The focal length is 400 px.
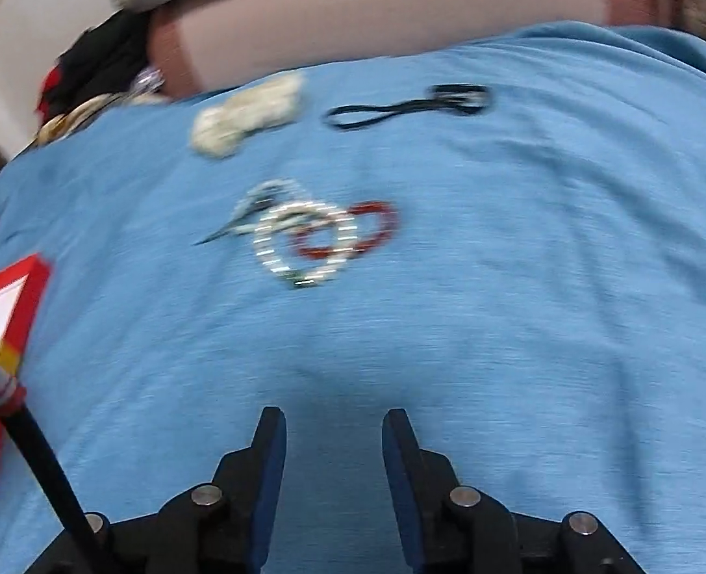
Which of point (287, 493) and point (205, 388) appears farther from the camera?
point (205, 388)

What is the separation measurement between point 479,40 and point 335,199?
0.364m

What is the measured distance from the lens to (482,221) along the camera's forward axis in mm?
245

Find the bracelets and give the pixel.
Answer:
(316, 241)

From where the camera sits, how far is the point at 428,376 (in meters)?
0.195

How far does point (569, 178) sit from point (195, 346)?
10.88 inches

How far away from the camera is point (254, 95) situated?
0.371 meters

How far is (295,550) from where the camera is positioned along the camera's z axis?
0.510ft

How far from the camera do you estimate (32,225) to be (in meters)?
0.450

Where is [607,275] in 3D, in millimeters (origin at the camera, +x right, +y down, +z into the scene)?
(146, -9, 195)

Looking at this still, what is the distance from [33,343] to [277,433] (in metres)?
0.351

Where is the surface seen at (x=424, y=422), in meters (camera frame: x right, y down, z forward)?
(0.035, 0.064, 0.181)

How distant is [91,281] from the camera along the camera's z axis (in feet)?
1.044

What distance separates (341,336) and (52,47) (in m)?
1.142

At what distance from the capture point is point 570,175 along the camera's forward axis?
0.242 meters

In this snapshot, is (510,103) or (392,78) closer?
(510,103)

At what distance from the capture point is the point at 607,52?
341mm

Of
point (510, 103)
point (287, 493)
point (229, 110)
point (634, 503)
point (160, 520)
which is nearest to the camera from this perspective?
point (160, 520)
